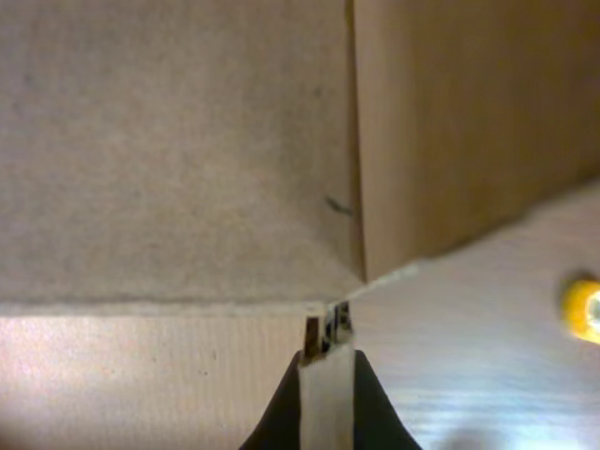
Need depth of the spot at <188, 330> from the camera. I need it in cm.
32.6 centimetres from the camera.
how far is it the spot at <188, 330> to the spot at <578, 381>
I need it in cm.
That's roughly 35.7 centimetres.
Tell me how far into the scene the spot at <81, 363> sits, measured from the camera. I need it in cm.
Looks like 32.5 centimetres.
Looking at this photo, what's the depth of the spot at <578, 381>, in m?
The camera is 0.357 metres from the spot at <578, 381>.
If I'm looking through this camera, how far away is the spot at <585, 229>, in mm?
Close to 370 millimetres.
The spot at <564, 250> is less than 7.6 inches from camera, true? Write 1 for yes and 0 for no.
0
